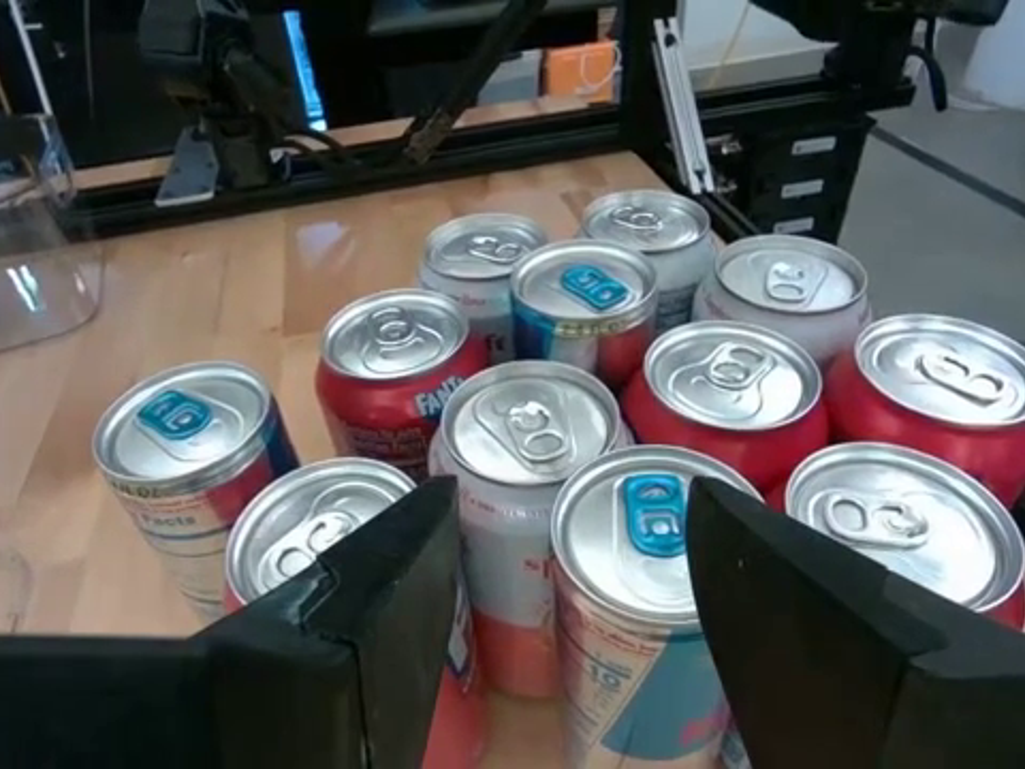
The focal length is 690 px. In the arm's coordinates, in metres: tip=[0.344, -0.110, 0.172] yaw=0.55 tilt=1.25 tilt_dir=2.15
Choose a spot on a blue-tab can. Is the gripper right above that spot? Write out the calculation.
Blue-tab can: at (645, 705)
Spot straight below the gripper: below the picture
Offset right in the picture ≈ 0.022 m
Offset up in the picture ≈ 0.010 m
Picture right, in the arm's axes = (cos(yaw), sin(yaw)) = (cos(0.55), sin(0.55)) = (0.853, 0.523)
Picture up, in the arm's axes = (-sin(yaw), cos(yaw)) = (-0.523, 0.853)
Move = offset right * picture right + offset up * picture up = 0.022 * (0.853, 0.523) + 0.010 * (-0.523, 0.853) = (0.014, 0.020) m
Goal = tip + move = (0.344, -0.110) + (0.014, 0.020) = (0.358, -0.090) m
Distance to move = sqrt(0.014^2 + 0.020^2) = 0.024 m
Lined up (within 0.02 m)? 0.024 >= 0.02, so no
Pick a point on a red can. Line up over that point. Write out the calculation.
Red can: at (940, 387)
Spot straight below the gripper: below the picture
Offset right in the picture ≈ 0.124 m
Offset up in the picture ≈ 0.092 m
Picture right, in the arm's axes = (cos(yaw), sin(yaw)) = (cos(0.55), sin(0.55)) = (0.853, 0.523)
Picture up, in the arm's axes = (-sin(yaw), cos(yaw)) = (-0.523, 0.853)
Move = offset right * picture right + offset up * picture up = 0.124 * (0.853, 0.523) + 0.092 * (-0.523, 0.853) = (0.058, 0.143) m
Goal = tip + move = (0.344, -0.110) + (0.058, 0.143) = (0.402, 0.033) m
Distance to move = sqrt(0.058^2 + 0.143^2) = 0.154 m
Lined up to begin with (within 0.02 m)? 0.154 >= 0.02, so no
